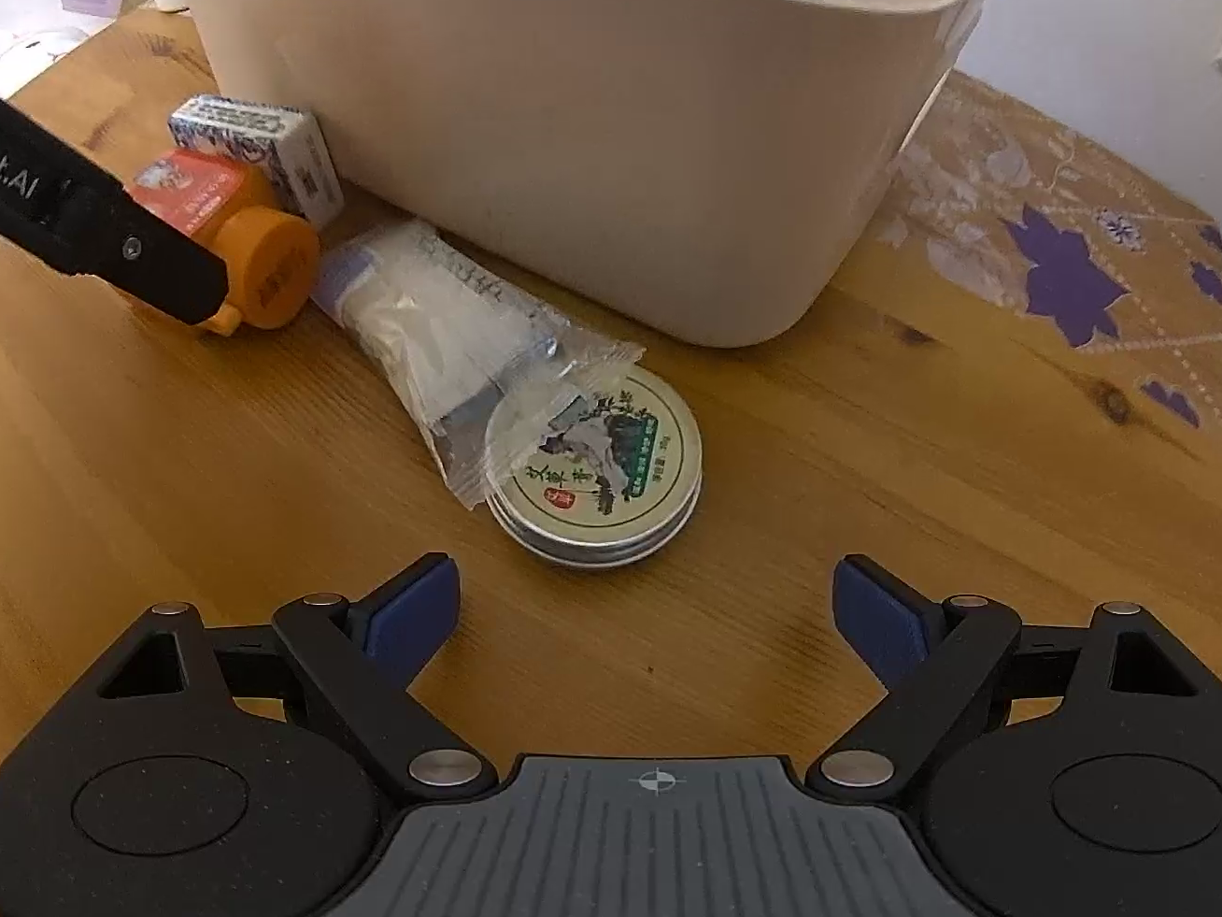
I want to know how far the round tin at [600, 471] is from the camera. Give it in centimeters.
around 15.8 centimeters
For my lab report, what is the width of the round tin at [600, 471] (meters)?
around 0.050 meters
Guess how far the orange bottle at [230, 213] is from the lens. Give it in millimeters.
around 173 millimeters
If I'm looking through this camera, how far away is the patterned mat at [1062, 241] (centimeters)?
around 27.0 centimeters
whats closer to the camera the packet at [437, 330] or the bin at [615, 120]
the bin
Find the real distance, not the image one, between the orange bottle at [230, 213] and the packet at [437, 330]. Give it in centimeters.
around 8.5 centimeters
